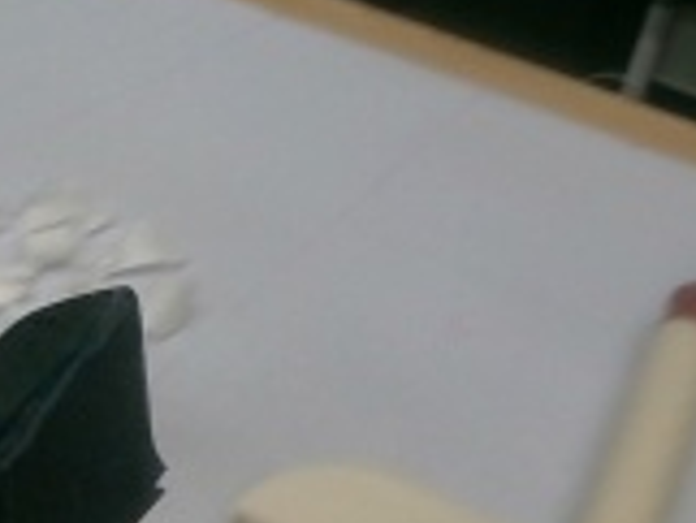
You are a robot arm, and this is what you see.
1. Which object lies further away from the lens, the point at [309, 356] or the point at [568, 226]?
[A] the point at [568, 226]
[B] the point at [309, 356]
A
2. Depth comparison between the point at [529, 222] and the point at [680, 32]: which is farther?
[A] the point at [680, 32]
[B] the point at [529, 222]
A
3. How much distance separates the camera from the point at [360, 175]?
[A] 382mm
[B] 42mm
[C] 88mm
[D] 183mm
A
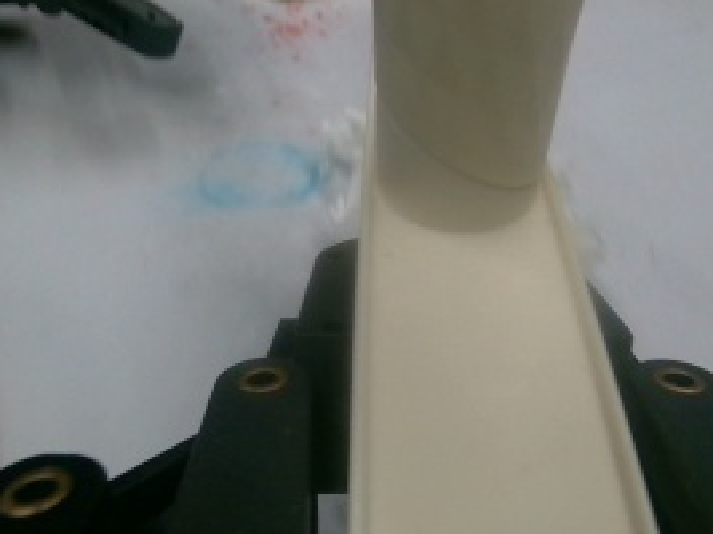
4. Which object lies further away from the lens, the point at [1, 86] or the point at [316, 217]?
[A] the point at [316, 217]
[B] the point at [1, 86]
B
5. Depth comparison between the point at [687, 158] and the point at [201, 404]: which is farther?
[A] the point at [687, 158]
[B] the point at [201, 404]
A
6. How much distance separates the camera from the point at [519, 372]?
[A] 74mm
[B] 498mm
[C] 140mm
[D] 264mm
A
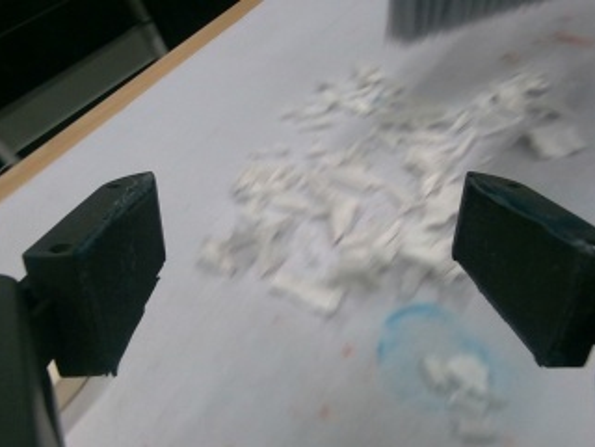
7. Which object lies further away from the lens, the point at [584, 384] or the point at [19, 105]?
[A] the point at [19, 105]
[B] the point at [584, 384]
A
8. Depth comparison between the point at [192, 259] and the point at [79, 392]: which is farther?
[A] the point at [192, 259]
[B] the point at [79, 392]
A
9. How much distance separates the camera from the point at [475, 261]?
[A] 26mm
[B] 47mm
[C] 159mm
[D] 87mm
D
